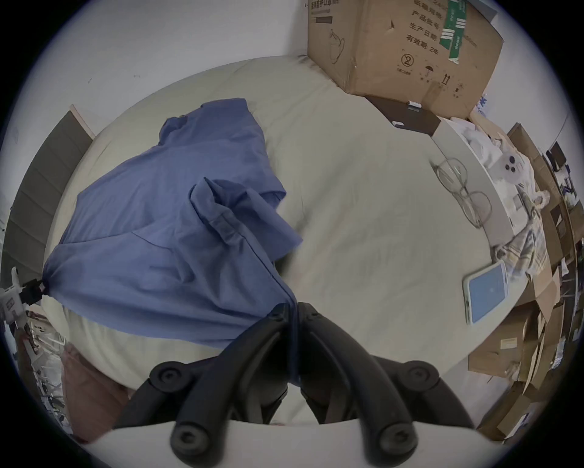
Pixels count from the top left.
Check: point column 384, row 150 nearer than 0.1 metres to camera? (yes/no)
No

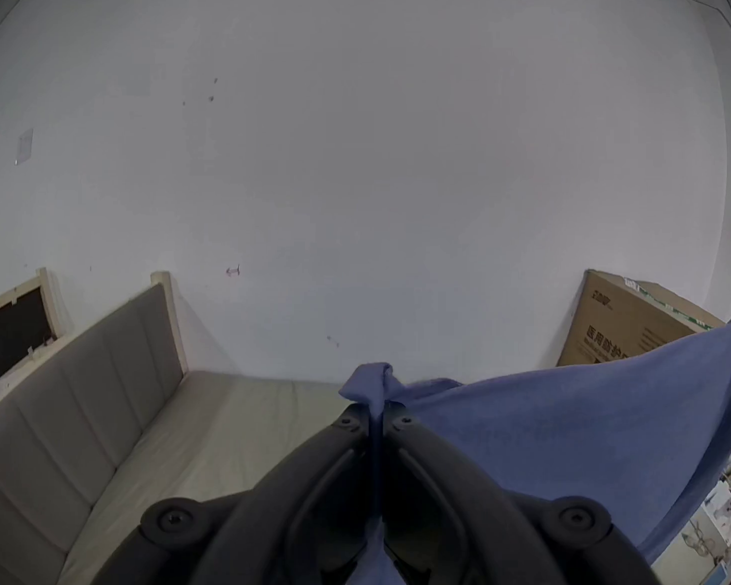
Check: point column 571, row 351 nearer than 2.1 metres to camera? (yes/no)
Yes

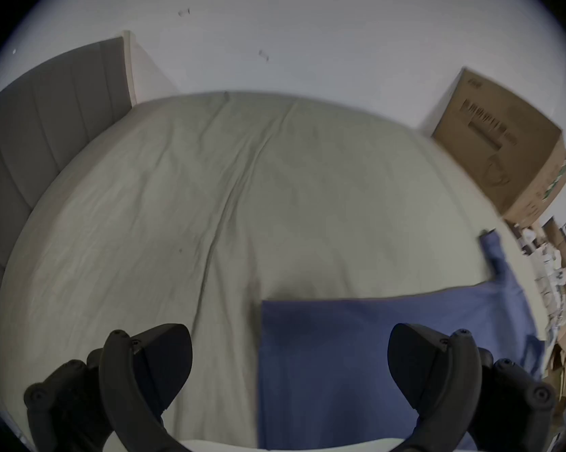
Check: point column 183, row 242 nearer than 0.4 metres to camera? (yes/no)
Yes

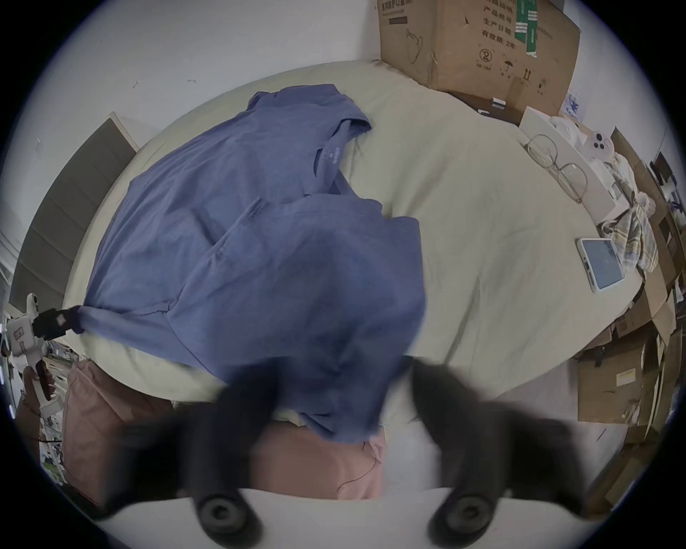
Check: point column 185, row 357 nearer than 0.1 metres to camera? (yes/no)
No

